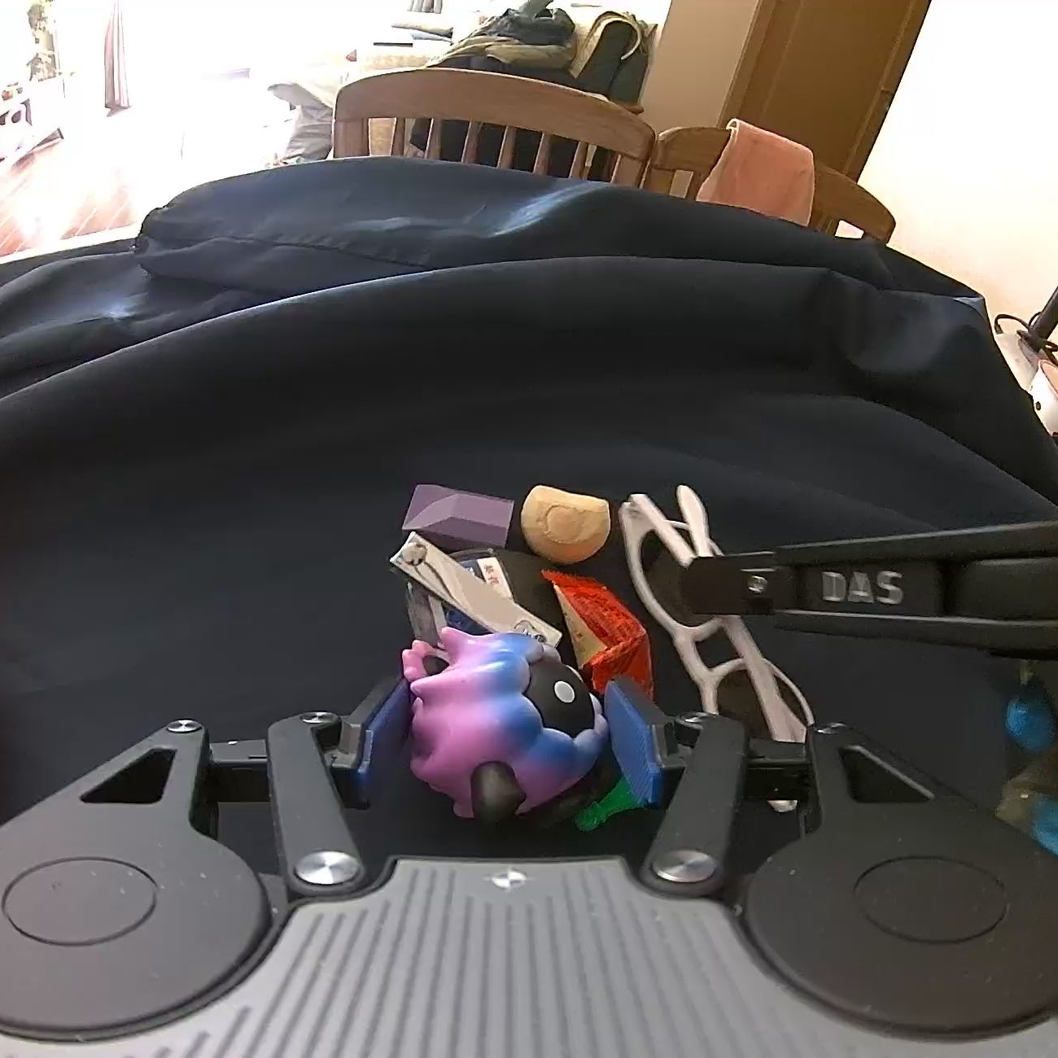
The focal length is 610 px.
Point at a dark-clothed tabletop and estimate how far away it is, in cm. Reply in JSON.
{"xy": [189, 505], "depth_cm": 20.6}
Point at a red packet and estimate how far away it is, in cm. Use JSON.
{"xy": [608, 631], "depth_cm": 18.7}
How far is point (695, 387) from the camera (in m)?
0.285
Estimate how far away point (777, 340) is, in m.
0.296
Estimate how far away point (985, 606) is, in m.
0.090
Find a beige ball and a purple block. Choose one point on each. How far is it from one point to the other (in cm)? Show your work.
Beige ball: at (565, 523), depth ≈ 20.8 cm
Purple block: at (459, 515), depth ≈ 21.1 cm
Gap in the image plane ≈ 3.6 cm
Depth gap = 21.1 - 20.8 = 0.3 cm
Distance = √(gap in the image plane² + depth gap²) = √(3.6² + 0.3²) = 3.6 cm
